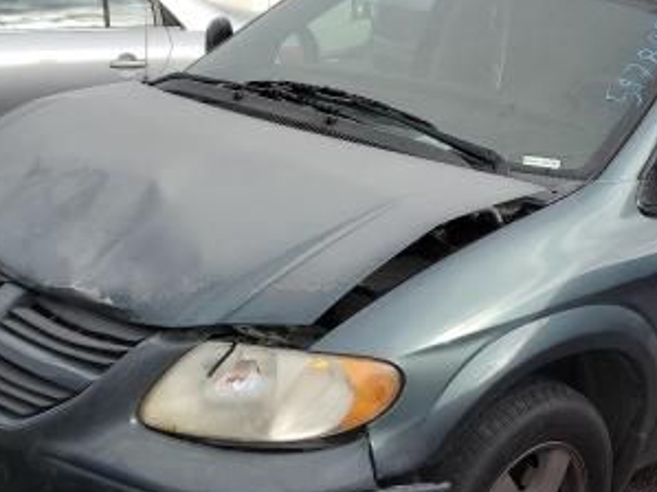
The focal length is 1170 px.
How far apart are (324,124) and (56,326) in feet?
3.24

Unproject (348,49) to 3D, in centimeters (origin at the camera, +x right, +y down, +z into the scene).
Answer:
(6, -61, 364)

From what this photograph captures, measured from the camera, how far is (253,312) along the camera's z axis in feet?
7.87

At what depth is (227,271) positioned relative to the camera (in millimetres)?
2472

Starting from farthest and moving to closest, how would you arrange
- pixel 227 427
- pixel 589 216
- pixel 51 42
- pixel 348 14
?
pixel 51 42, pixel 348 14, pixel 589 216, pixel 227 427

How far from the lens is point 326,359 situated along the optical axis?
2363mm

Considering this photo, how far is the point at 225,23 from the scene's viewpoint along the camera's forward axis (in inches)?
177

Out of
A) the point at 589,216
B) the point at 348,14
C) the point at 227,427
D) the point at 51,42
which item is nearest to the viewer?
the point at 227,427

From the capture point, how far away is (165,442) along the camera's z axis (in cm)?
234

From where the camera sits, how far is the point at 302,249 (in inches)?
98.7

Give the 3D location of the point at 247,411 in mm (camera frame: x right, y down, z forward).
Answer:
(-159, 329, 2339)

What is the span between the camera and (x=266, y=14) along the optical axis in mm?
4076

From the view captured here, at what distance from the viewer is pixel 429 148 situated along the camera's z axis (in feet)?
9.90

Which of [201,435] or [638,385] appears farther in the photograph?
[638,385]

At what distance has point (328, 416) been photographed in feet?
7.63

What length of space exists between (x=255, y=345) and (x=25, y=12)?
3987 millimetres

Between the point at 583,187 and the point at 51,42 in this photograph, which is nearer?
the point at 583,187

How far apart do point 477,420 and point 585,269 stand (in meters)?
0.47

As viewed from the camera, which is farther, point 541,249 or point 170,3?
point 170,3

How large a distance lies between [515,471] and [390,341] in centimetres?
56

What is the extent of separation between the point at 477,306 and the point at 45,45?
392cm

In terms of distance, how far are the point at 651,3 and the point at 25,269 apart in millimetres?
1822

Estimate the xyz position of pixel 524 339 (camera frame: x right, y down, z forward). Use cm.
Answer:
(43, 21, 254)
